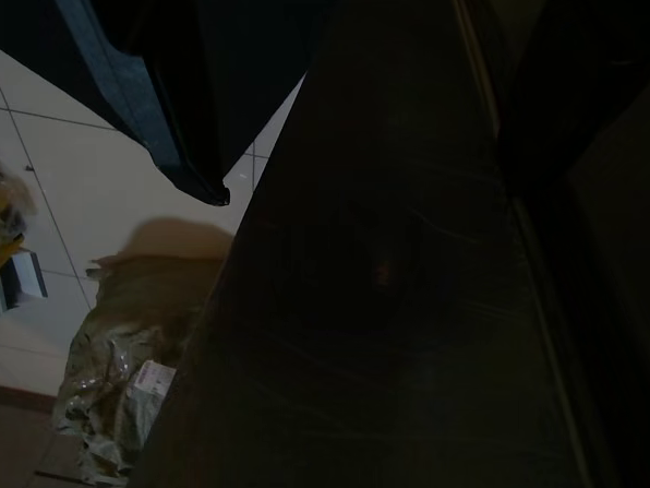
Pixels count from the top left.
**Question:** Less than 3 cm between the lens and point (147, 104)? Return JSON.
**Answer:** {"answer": false}

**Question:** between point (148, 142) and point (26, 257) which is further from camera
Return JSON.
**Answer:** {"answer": "point (26, 257)"}

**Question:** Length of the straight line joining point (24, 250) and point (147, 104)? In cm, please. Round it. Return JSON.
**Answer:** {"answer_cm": 138}

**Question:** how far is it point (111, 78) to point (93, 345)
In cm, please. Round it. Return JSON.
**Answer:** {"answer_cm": 99}

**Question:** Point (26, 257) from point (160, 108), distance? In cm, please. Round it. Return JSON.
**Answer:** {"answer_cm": 139}

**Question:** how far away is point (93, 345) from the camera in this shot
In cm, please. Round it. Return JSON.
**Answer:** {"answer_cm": 91}

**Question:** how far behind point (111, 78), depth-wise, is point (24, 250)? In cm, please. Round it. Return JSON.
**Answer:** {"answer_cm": 111}

